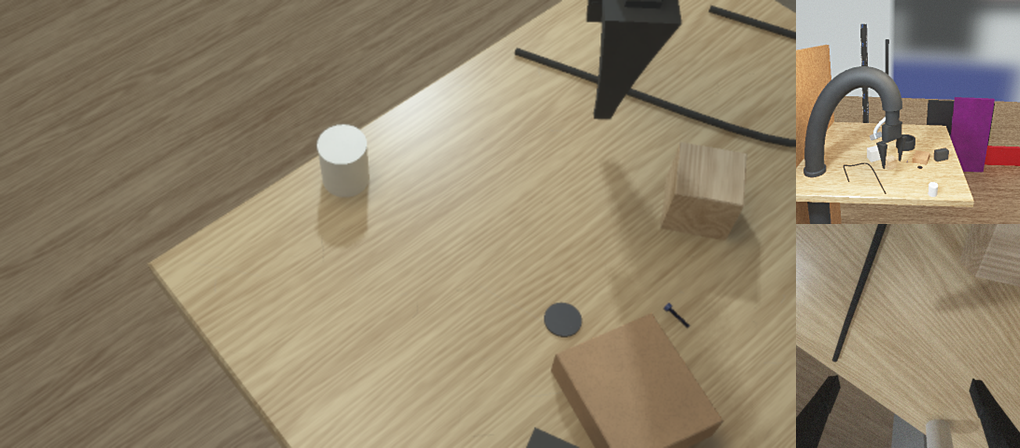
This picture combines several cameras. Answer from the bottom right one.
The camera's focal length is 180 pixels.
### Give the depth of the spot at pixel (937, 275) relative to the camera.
About 14.8 cm from the camera.

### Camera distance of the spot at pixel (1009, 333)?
About 17.8 cm.

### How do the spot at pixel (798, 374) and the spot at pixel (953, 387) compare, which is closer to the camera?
Pretty sure it's the spot at pixel (953, 387).

